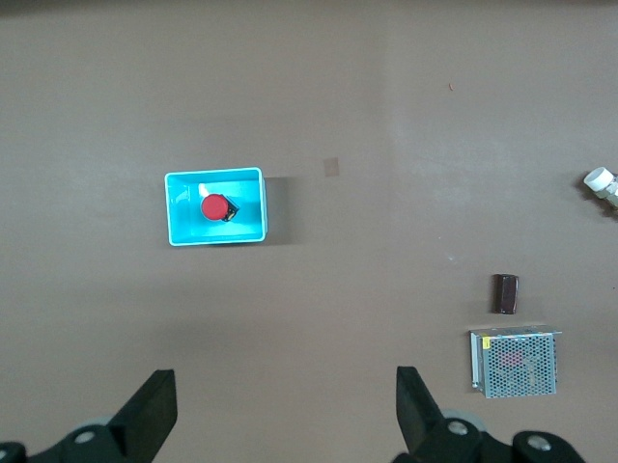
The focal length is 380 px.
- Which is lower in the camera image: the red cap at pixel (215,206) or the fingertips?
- the fingertips
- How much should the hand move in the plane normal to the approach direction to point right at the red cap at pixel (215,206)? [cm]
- 12.9 cm to the left and 7.0 cm up
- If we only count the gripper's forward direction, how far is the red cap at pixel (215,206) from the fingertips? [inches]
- approximately 15.0 in
